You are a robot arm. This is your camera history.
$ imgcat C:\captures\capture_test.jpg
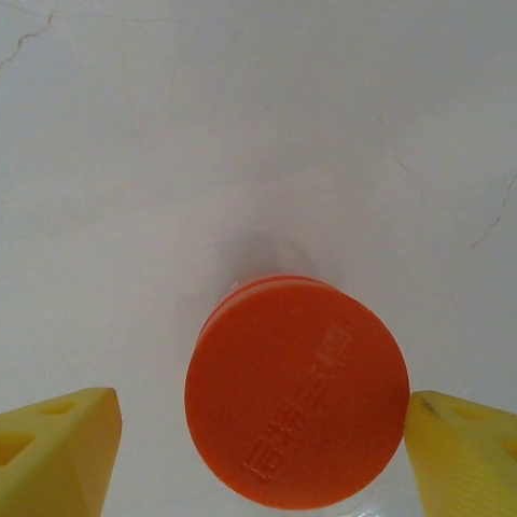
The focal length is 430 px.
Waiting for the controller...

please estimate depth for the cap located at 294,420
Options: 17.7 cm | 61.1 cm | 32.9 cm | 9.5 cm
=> 9.5 cm
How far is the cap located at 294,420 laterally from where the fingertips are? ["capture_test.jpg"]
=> 0.7 cm right.
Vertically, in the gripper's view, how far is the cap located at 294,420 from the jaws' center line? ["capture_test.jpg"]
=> 0.3 cm down.
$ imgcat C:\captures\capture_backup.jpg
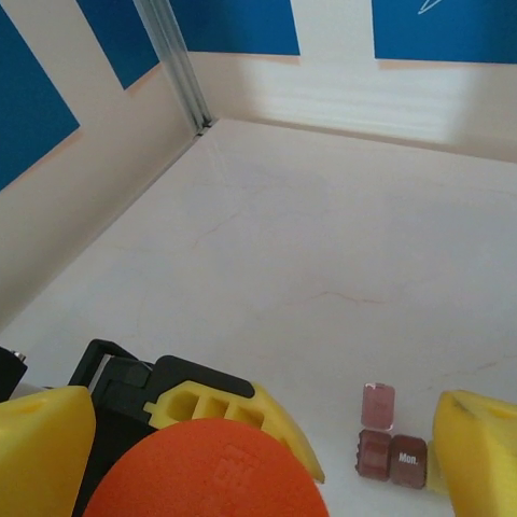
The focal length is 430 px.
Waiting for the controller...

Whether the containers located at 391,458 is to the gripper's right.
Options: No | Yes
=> Yes
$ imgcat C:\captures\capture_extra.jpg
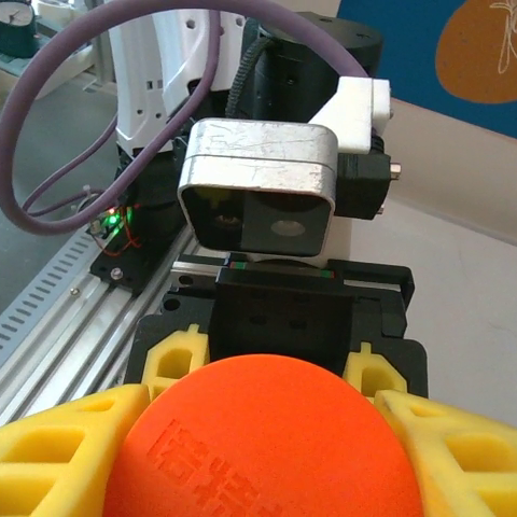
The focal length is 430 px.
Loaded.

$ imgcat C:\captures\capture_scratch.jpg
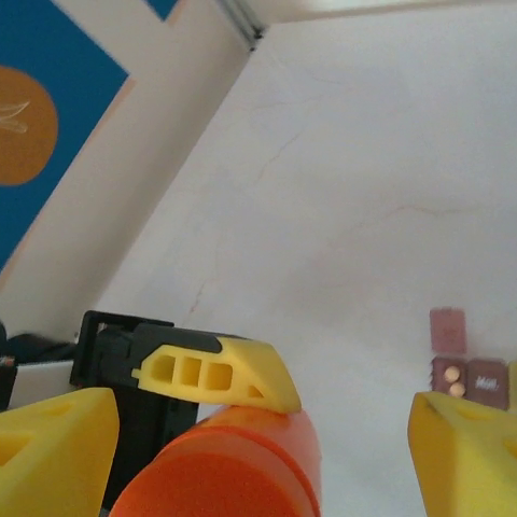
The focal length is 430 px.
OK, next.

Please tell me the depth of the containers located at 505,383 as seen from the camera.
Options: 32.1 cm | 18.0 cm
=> 32.1 cm
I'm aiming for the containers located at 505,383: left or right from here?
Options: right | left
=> right
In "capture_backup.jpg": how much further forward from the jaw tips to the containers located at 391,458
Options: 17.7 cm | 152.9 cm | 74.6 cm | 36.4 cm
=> 17.7 cm
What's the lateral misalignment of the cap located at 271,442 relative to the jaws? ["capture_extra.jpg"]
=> 0.1 cm right.
